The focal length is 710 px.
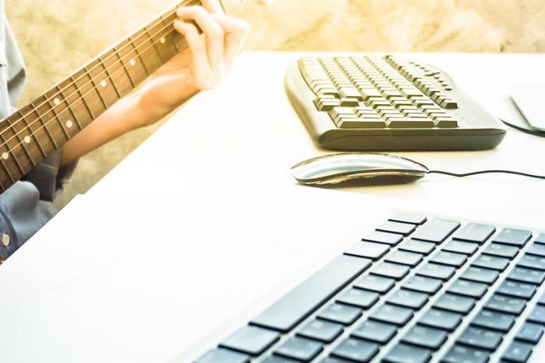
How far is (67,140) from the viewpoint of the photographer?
0.91 m

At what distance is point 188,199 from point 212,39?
468 mm

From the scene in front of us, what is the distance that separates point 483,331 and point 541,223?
0.25m

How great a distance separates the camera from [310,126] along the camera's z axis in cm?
79

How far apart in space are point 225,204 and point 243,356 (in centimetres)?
24

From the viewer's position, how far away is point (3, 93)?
1.06 m

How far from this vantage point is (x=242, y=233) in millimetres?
492

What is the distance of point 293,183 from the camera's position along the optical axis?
65 centimetres

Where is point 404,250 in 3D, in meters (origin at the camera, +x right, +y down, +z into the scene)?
(0.08, 0.04, 0.47)

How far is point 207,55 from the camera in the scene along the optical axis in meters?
1.01

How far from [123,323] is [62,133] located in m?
0.59

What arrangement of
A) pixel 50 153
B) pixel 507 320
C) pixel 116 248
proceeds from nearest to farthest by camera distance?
pixel 507 320 < pixel 116 248 < pixel 50 153

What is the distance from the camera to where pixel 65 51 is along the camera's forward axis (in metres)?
1.59

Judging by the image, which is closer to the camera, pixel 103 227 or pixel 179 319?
pixel 179 319

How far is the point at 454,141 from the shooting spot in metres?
0.75

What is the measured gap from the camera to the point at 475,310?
1.28 ft

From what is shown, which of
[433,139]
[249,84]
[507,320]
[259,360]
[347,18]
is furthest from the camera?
[347,18]

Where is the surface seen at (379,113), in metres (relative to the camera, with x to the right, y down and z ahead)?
(0.11, -0.07, 0.78)

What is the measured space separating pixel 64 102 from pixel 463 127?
1.56ft

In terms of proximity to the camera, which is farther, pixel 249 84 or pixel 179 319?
pixel 249 84

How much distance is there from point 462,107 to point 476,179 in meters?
0.16

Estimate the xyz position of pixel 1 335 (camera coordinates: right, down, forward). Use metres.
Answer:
(-0.13, 0.08, 0.33)

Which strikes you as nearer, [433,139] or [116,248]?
[116,248]
